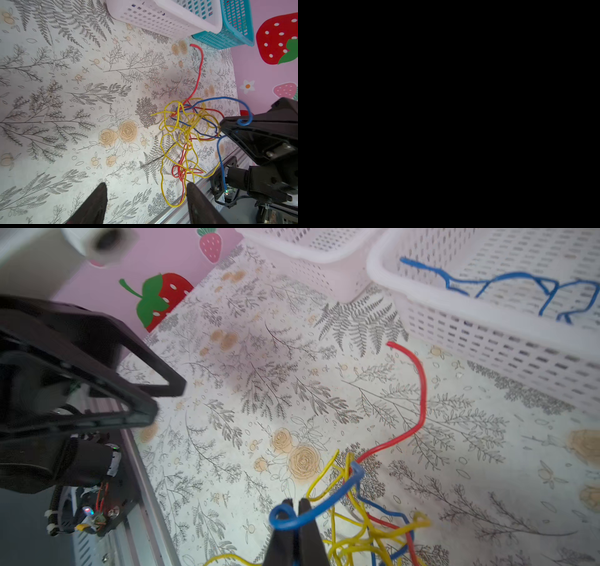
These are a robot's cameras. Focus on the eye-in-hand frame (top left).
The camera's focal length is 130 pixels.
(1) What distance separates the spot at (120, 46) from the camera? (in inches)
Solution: The depth is 9.8 in.
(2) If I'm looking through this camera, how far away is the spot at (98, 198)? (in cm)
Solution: Roughly 7.6 cm from the viewpoint.
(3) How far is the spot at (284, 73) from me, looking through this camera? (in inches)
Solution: About 20.5 in from the camera.
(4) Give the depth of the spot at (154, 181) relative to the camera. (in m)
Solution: It's roughly 0.263 m from the lens.
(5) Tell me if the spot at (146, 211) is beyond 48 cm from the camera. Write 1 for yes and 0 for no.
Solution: 0
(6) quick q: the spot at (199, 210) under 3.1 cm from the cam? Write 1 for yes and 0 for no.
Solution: 0
